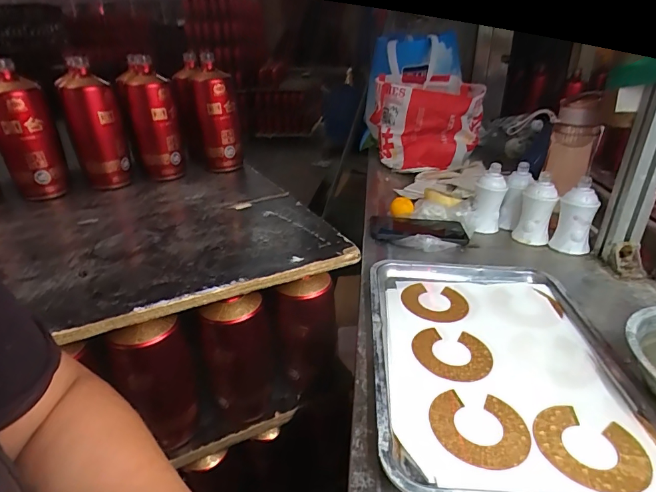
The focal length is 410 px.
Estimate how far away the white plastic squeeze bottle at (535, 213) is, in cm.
70.4
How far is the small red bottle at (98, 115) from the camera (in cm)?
71.6
